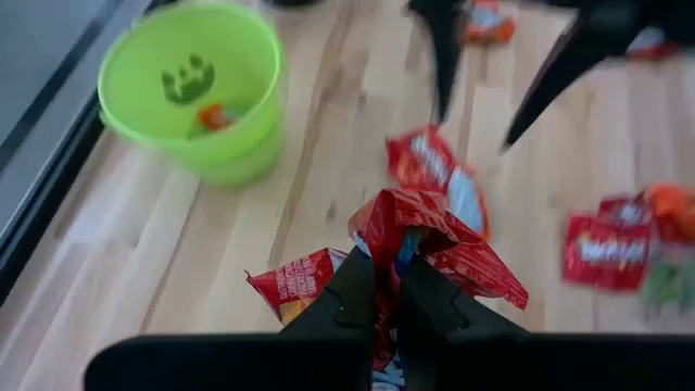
Work out how far the surface at (633, 113) is from the surface at (50, 288). Round it. Approx. 64 cm
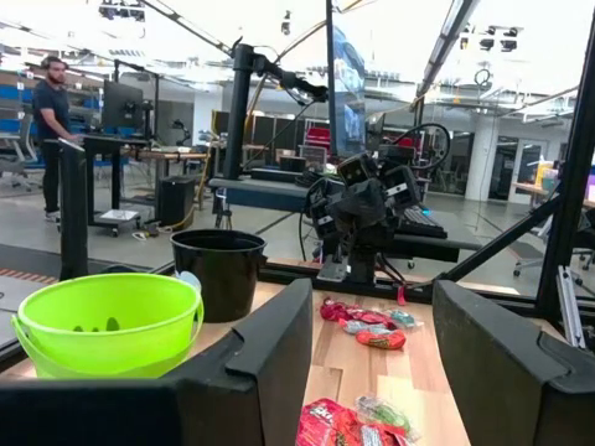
Work out how far the surface at (77, 180) is from the surface at (164, 283). Round it. Approx. 239 cm
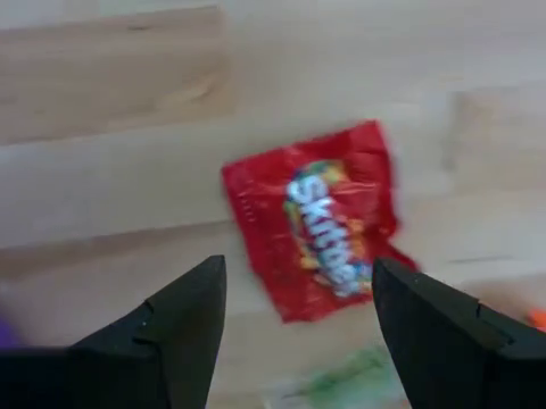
Work out how far the surface at (529, 80) is from the surface at (506, 300). Round it. Approx. 10 cm
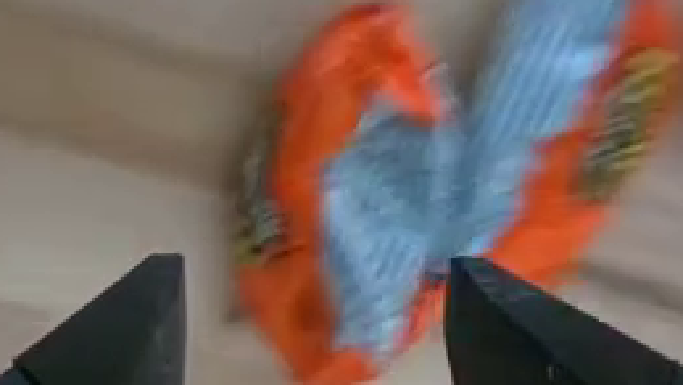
Work out how far the surface at (80, 3) is from the surface at (618, 301). Round it. Approx. 13 cm
